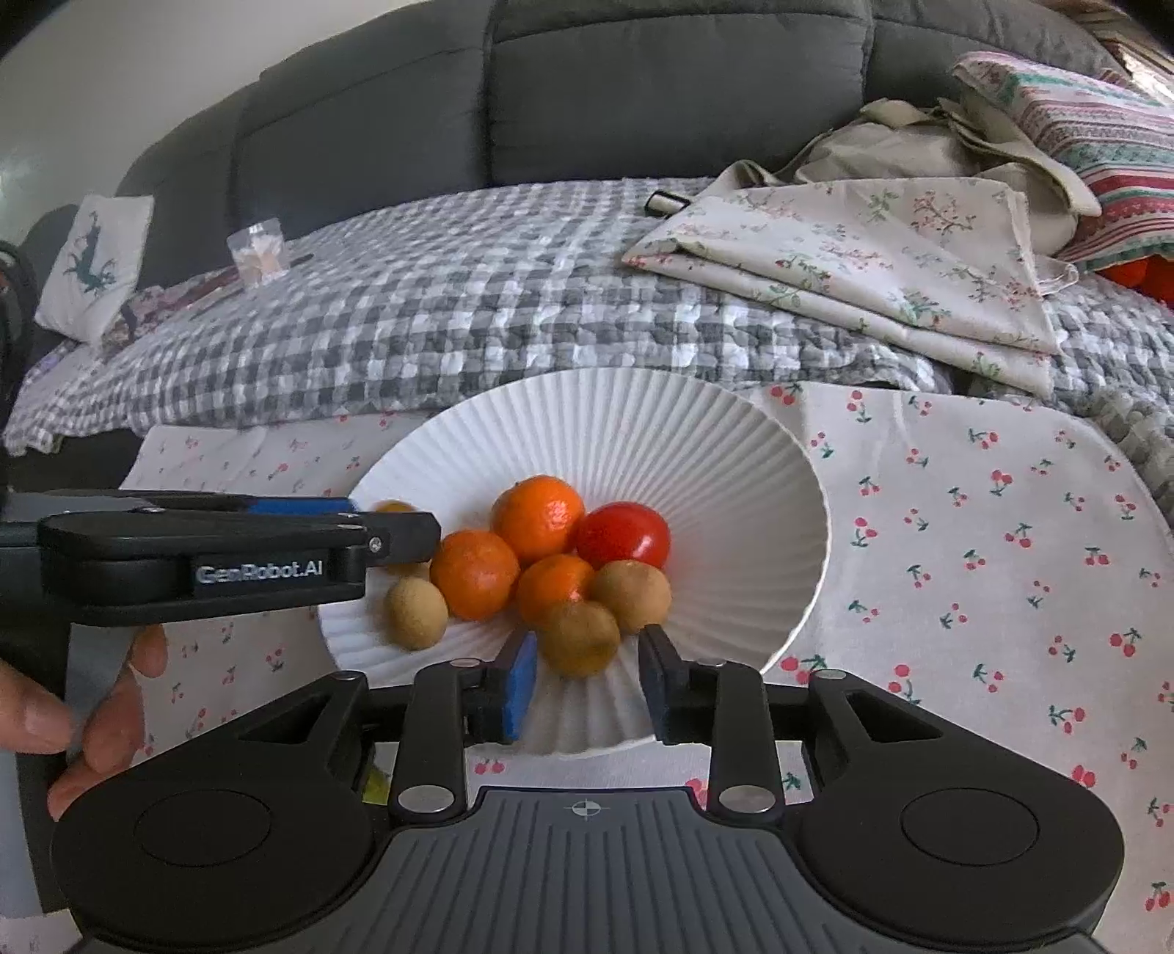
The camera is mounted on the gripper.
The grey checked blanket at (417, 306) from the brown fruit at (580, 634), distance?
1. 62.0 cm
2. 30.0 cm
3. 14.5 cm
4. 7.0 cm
2
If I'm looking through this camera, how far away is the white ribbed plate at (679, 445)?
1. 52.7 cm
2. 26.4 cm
2
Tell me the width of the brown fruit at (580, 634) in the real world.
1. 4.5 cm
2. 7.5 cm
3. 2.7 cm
3
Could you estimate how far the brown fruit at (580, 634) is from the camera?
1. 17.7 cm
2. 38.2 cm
1
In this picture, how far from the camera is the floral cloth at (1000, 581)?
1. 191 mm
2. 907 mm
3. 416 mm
1
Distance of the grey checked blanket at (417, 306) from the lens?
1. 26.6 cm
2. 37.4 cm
2
